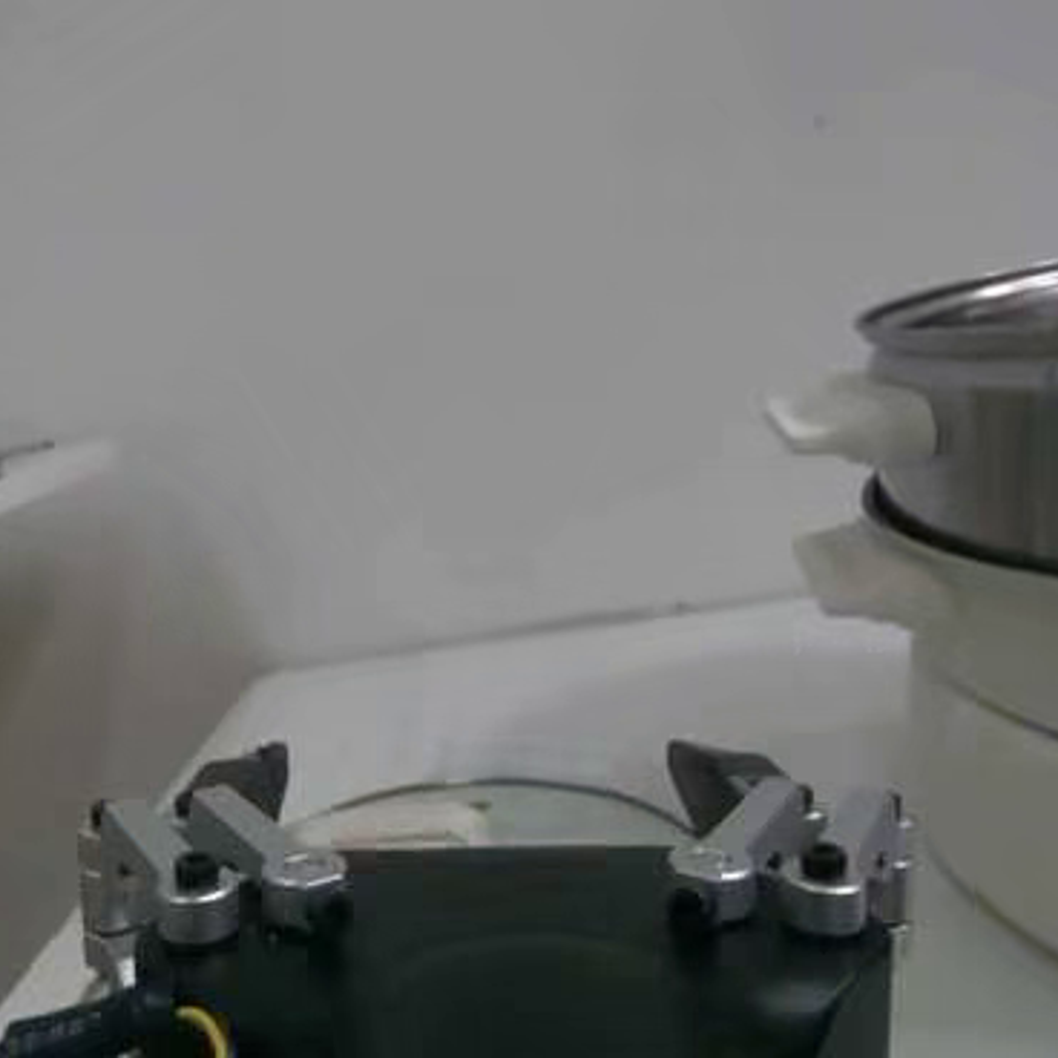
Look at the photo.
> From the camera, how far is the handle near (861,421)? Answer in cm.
32.0cm from the camera.
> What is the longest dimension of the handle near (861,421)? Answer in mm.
54mm or so.
